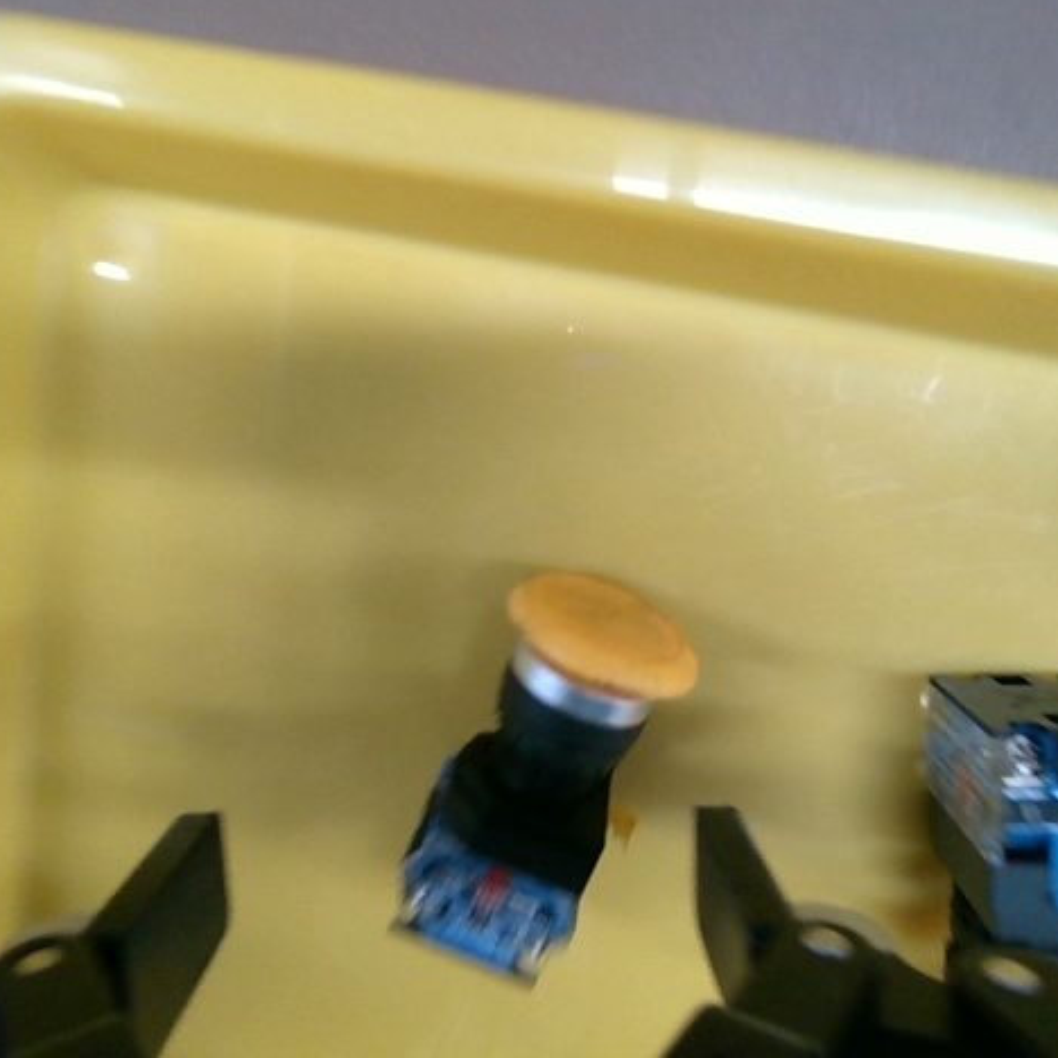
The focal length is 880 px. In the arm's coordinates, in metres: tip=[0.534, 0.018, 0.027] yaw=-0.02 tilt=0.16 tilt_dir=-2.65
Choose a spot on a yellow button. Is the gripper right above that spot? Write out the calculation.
Yellow button: at (548, 799)
Where the gripper would land: (465, 823)
Error right in the picture ≈ 0.015 m
Error up in the picture ≈ 0.005 m
Picture right, in the arm's axes = (cos(yaw), sin(yaw)) = (cos(-0.02), sin(-0.02)) = (1.000, -0.020)
Picture up, in the arm's axes = (-sin(yaw), cos(yaw)) = (0.020, 1.000)
Move = error right × picture right + error up × picture up = 0.015 × (1.000, -0.020) + 0.005 × (0.020, 1.000) = (0.015, 0.005) m
Goal = tip + move = (0.534, 0.018) + (0.015, 0.005) = (0.549, 0.023) m
Distance to move = √(0.015² + 0.005²) = 0.016 m
Lined up (within 0.02 m)? 0.016 < 0.02, so yes
